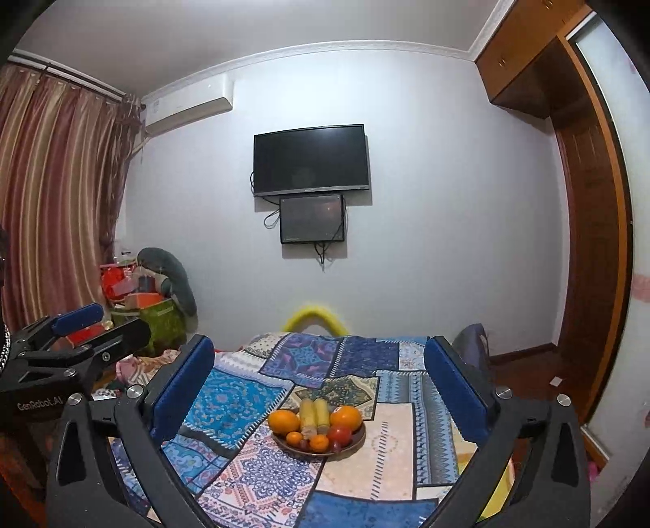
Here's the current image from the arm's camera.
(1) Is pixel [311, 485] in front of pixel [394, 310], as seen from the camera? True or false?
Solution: true
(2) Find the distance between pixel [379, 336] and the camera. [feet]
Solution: The estimated depth of pixel [379, 336] from the camera is 5.2 feet.
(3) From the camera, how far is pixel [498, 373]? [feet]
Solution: The estimated depth of pixel [498, 373] from the camera is 4.5 feet.
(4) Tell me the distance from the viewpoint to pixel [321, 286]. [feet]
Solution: The image puts pixel [321, 286] at a depth of 5.2 feet.
